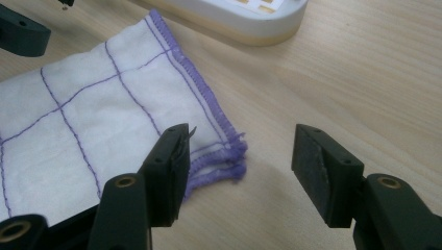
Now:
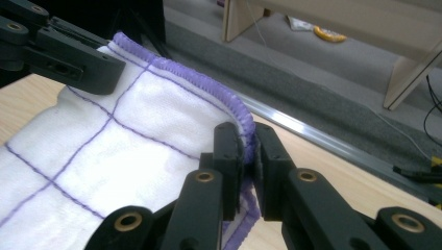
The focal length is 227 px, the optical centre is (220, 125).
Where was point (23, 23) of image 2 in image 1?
out of view
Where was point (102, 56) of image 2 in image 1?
moved
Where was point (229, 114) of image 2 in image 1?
moved
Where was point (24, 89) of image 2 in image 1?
out of view
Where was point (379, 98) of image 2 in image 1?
out of view
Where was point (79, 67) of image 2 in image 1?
moved
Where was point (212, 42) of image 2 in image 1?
out of view
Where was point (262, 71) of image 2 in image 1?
out of view
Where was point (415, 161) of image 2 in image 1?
out of view
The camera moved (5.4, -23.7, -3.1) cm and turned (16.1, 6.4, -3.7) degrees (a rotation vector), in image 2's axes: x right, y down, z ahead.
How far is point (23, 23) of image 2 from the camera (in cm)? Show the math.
Same point in image 1: out of view, so can't triangulate
Estimated depth ≈ 12.3 cm
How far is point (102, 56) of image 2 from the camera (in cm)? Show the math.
Same point in image 1: it moved, so can't triangulate
Estimated depth ≈ 11.6 cm
